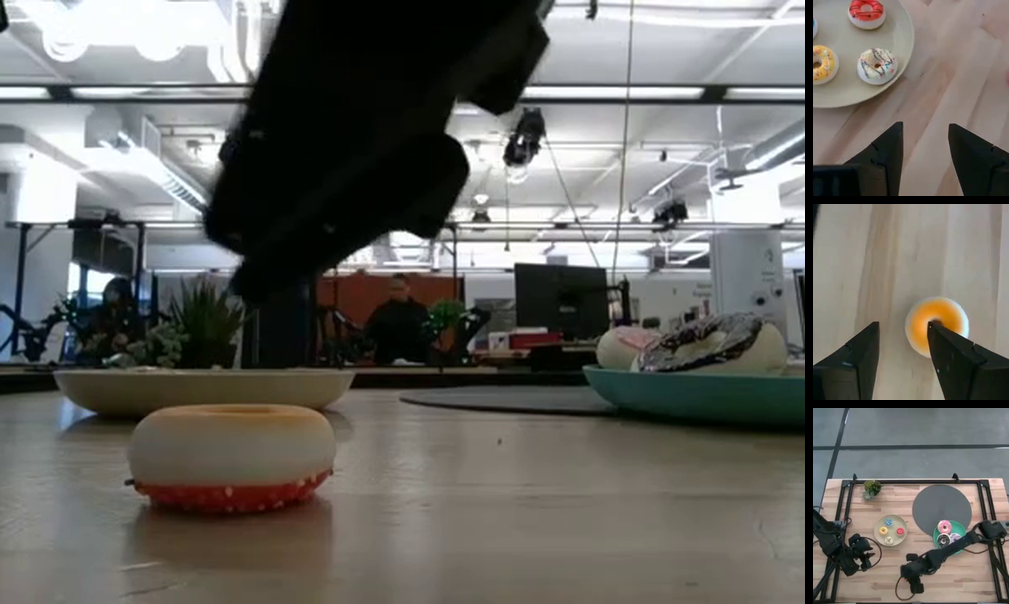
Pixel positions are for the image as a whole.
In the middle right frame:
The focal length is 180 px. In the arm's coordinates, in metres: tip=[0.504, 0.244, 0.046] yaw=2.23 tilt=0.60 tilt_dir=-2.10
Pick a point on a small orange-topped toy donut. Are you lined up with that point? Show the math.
Small orange-topped toy donut: pixel (948, 314)
Going straight down, the gripper lands at: (912, 332)
Error right in the image ≈ 0.026 m
Error up in the image ≈ 0.013 m
Image right, in the arm's axes = (cos(yaw), sin(yaw)) = (cos(2.23), sin(2.23)) = (-0.612, 0.790)
Image up, in the arm's axes = (-sin(yaw), cos(yaw)) = (-0.790, -0.612)
Move = error right × image right + error up × image up = 0.026 × (-0.612, 0.790) + 0.013 × (-0.790, -0.612) = (-0.026, 0.013) m
Goal = tip + move = (0.504, 0.244) + (-0.026, 0.013) = (0.478, 0.257) m
Length of the move = √((-0.026)² + 0.013²) = 0.029 m
Lined up (within 0.02 m)? 0.029 ≥ 0.02, so no
